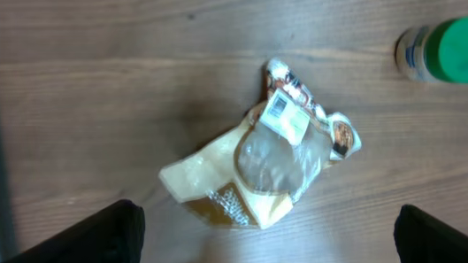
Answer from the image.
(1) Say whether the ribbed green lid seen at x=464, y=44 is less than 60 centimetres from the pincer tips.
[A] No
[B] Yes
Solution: B
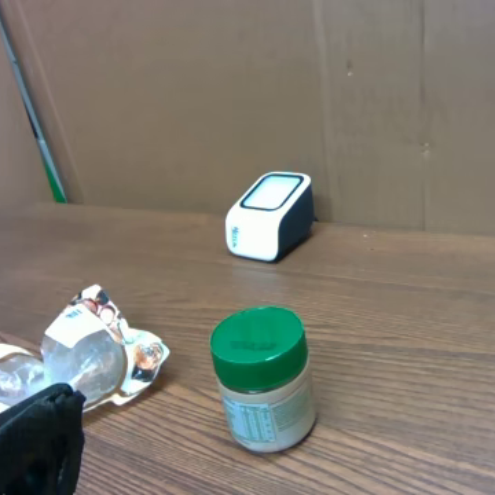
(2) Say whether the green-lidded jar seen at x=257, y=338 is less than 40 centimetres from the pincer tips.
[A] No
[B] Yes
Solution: B
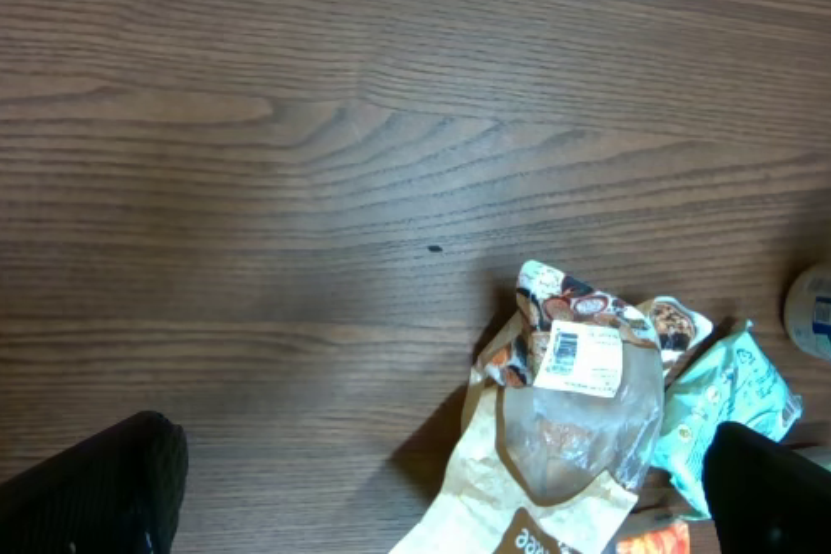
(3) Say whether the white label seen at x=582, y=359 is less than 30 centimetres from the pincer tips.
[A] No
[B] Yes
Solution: B
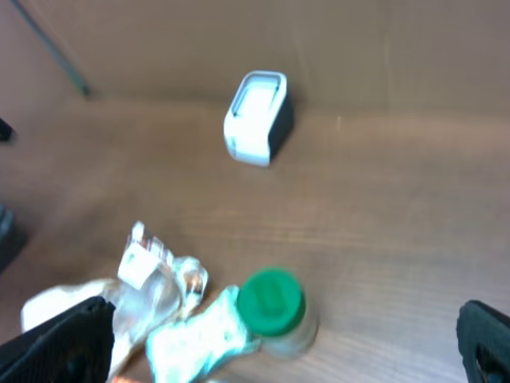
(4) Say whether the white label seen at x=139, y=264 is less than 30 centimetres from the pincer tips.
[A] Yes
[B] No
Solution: B
